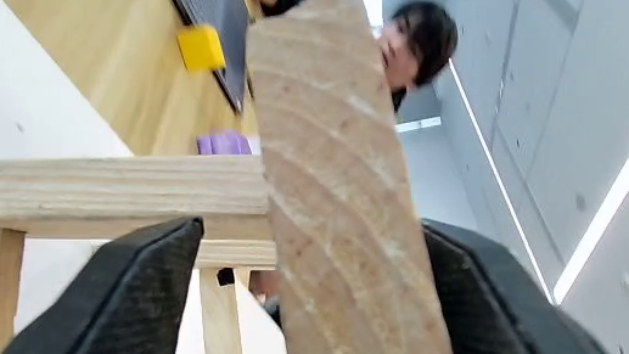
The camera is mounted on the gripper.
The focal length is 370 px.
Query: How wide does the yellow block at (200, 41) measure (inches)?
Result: Just about 2.5 in.
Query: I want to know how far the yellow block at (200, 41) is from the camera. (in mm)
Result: Its depth is about 564 mm.
